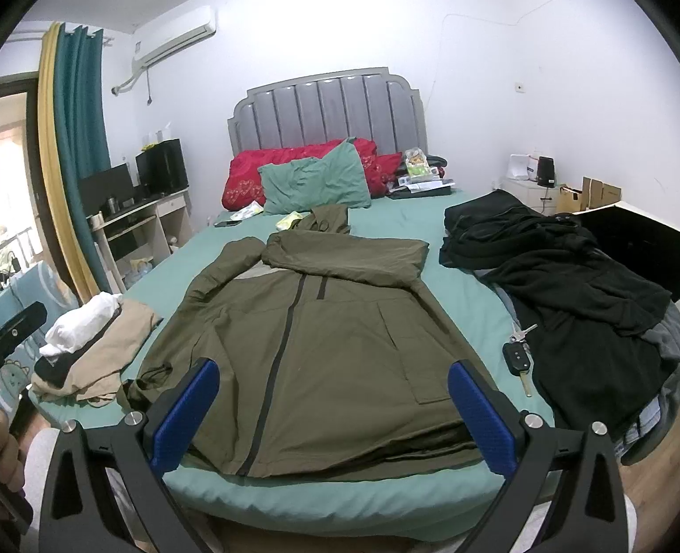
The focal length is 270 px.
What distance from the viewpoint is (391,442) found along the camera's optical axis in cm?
23.1

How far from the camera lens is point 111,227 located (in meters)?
1.285

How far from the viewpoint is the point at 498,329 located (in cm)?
40.0

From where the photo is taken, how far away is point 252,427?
0.953 ft

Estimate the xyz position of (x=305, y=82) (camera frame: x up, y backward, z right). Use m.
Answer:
(1.388, -1.576, -0.237)

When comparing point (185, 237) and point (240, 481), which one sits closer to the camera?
point (240, 481)

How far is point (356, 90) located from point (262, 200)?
41.08 inches

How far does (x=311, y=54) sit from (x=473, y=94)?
49.80 inches

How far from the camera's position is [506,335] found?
1.258ft

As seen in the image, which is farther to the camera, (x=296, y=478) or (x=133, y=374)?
(x=133, y=374)

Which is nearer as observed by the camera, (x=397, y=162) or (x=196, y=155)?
(x=397, y=162)

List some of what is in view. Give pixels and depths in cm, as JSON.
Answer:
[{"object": "car key", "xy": [516, 358], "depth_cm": 32.0}]

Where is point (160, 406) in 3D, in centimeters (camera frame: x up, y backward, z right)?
(-4.2, -6.7, -5.9)

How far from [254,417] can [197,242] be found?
108.0 centimetres

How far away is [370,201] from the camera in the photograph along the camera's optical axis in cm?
125.7

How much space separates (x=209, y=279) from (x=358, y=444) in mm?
556

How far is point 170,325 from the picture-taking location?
483 mm

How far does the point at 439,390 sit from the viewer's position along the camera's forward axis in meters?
0.301
